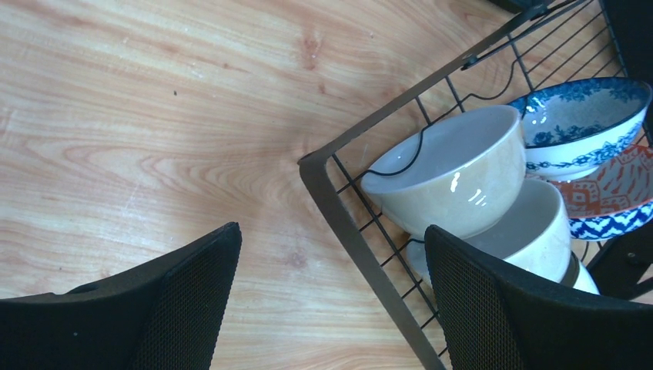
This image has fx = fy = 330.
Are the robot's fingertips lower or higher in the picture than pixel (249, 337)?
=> Higher.
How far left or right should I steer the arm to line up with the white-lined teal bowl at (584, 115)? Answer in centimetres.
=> Right 21.5 cm.
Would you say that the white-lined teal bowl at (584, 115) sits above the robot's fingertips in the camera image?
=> Yes.
